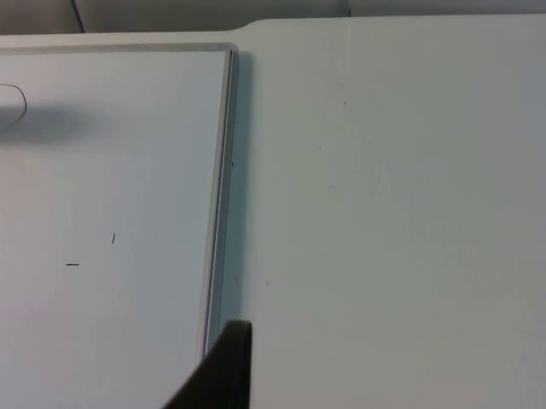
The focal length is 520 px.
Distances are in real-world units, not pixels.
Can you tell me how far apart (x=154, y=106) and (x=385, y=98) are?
0.864 ft

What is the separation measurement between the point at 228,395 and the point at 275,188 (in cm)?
43.3

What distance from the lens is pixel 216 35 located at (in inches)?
27.61

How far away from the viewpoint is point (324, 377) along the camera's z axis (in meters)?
0.39

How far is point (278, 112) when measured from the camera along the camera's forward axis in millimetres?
591

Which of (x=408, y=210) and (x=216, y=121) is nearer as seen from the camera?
(x=408, y=210)

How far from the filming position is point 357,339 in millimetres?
404

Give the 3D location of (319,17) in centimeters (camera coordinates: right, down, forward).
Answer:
(6.9, -29.5, 76.3)

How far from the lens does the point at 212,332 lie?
41.0 centimetres

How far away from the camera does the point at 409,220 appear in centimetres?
48.0

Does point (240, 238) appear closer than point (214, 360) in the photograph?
No

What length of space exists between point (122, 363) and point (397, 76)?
17.65 inches

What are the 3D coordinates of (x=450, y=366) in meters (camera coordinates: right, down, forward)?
(0.132, 0.109, 0.388)

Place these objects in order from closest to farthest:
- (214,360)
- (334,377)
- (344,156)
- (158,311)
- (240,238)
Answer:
(214,360) → (334,377) → (158,311) → (240,238) → (344,156)

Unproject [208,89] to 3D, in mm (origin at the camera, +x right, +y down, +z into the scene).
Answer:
(-75, -154, 612)

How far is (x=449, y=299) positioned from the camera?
0.42 m

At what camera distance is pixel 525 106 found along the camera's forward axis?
578 millimetres

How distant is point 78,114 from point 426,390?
0.46m

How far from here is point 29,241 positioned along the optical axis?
1.552ft

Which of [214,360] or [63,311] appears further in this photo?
[63,311]

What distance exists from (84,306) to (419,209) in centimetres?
30.8

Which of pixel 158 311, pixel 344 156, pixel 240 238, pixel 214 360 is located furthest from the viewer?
pixel 344 156

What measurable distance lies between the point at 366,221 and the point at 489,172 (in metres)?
0.14
